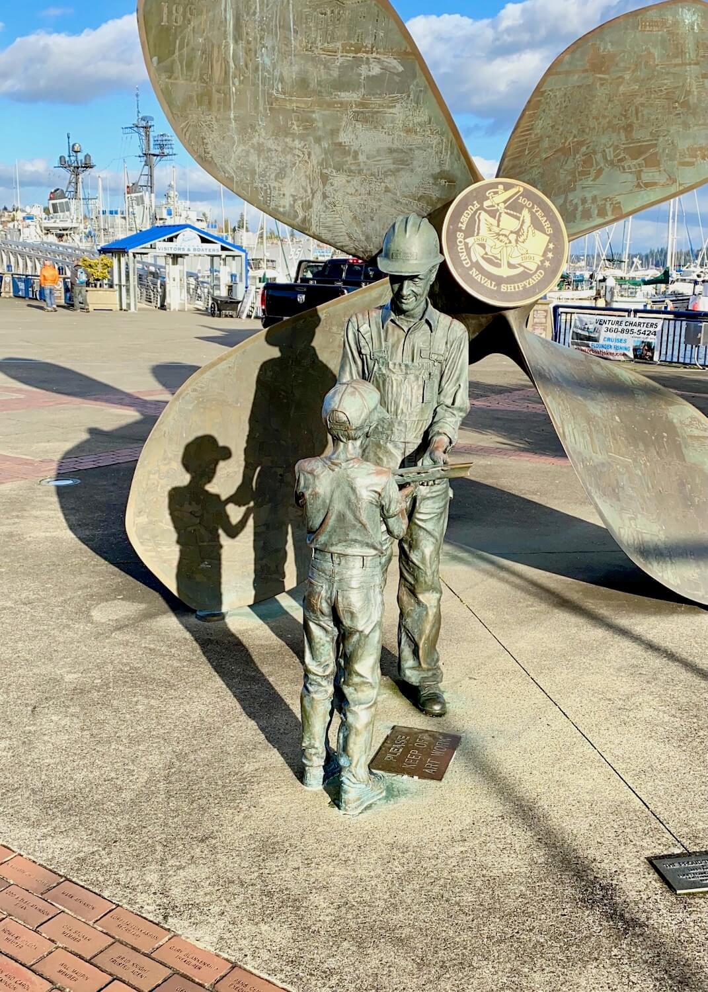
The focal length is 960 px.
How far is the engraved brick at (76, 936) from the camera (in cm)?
268.9
